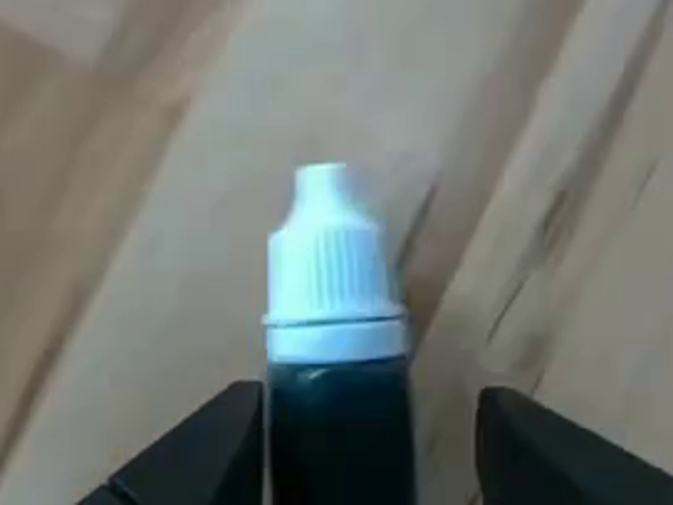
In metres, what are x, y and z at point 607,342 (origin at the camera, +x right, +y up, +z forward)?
(0.039, -0.013, 0.116)

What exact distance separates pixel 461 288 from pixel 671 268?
32mm

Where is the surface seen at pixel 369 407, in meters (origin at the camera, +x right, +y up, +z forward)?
(0.004, -0.019, 0.100)

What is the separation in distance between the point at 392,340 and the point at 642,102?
5.3 centimetres

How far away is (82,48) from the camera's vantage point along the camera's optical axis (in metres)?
0.110

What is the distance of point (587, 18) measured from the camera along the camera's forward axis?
0.119 metres

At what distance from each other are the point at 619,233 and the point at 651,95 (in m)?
0.021

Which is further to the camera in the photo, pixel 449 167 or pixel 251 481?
pixel 449 167

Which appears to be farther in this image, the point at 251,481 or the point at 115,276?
the point at 115,276

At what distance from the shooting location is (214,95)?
0.112 m

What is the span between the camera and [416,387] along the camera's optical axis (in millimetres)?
112

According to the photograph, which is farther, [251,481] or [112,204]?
[112,204]

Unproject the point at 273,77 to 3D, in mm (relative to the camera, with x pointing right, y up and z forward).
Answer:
(-9, 24, 113)

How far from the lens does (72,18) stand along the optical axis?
110 mm

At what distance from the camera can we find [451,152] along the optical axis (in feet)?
0.378

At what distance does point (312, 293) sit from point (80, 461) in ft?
0.129

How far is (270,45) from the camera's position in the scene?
0.113 meters

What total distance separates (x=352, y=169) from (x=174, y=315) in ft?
0.105

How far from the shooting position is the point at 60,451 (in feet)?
0.346

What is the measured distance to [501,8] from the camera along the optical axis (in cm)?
11.8
